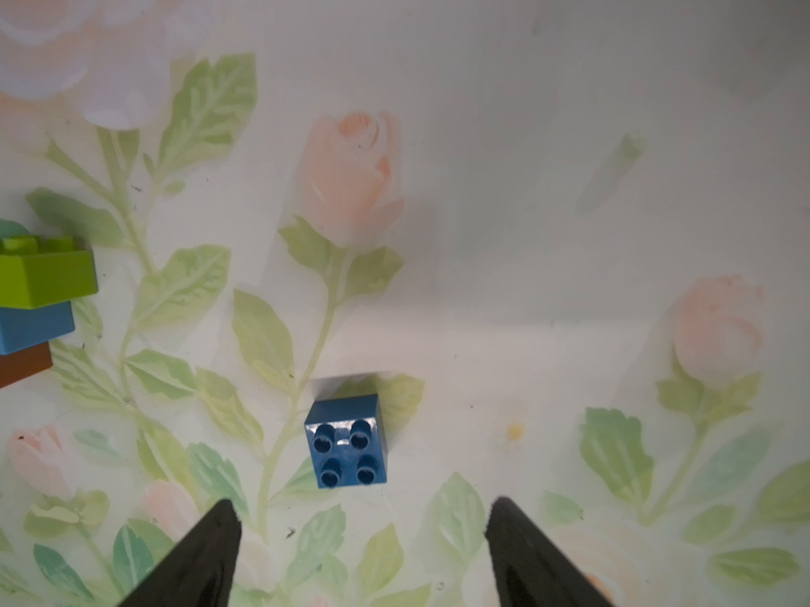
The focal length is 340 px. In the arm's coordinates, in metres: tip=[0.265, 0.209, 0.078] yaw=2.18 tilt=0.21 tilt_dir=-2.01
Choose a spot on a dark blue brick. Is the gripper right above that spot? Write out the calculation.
Dark blue brick: pixel (348, 446)
Going straight down, the gripper lands at: (380, 396)
Gap right in the picture: about -0.014 m
Gap up in the picture: about -0.016 m
Picture right, in the arm's axes = (cos(yaw), sin(yaw)) = (cos(2.18), sin(2.18)) = (-0.572, 0.820)
Picture up, in the arm's axes = (-sin(yaw), cos(yaw)) = (-0.820, -0.572)
Move = gap right * picture right + gap up * picture up = -0.014 * (-0.572, 0.820) + (-0.016) * (-0.820, -0.572) = (0.021, -0.002) m
Target = tip + move = (0.265, 0.209) + (0.021, -0.002) = (0.286, 0.207) m
Length of the move = sqrt(0.021^2 + (-0.002)^2) = 0.021 m
Lined up (within 0.02 m)? 0.021 >= 0.02, so no
